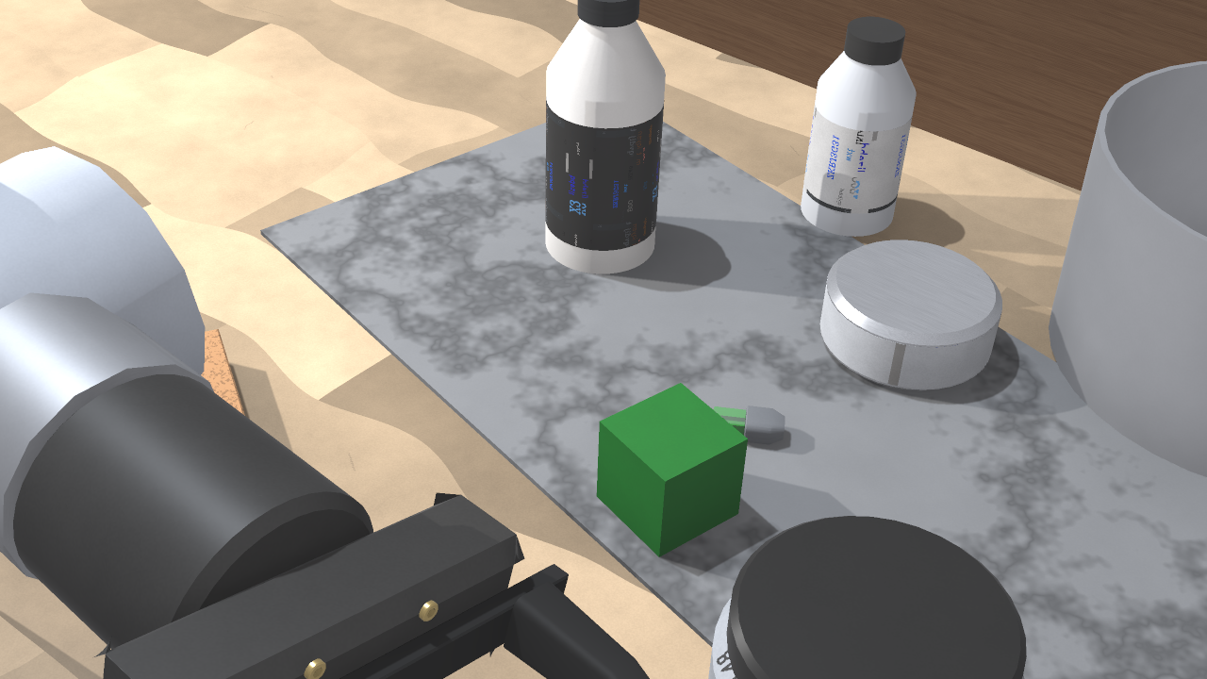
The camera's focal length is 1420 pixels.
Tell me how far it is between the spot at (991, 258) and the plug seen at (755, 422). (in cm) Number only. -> 21.2
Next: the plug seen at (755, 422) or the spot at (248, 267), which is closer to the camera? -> plug seen at (755, 422)
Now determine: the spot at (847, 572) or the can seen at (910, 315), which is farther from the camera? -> can seen at (910, 315)
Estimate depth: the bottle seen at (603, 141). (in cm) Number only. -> 70.2
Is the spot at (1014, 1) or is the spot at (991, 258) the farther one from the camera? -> spot at (1014, 1)
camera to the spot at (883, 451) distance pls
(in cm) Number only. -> 65.0
